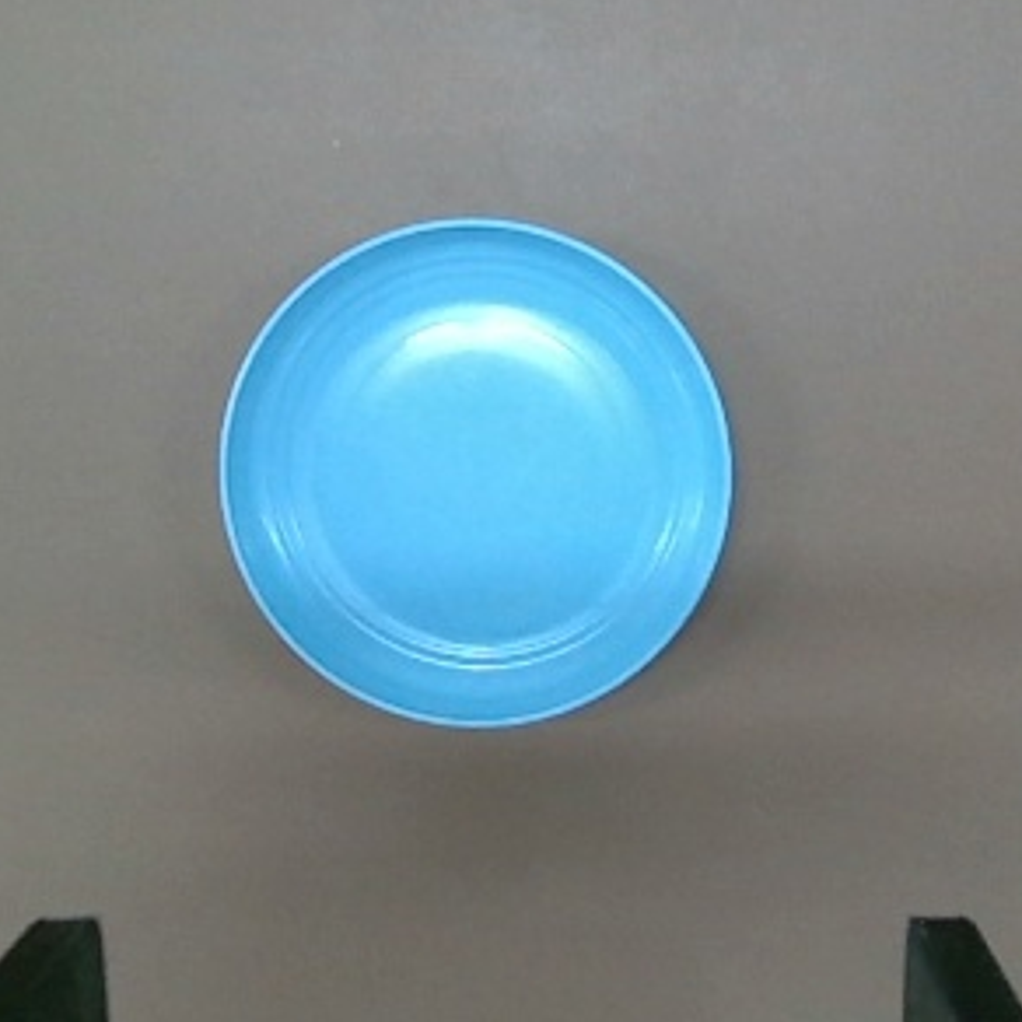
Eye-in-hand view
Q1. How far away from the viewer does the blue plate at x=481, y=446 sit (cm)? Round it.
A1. Roughly 54 cm.

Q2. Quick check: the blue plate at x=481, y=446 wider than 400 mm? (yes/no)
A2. no

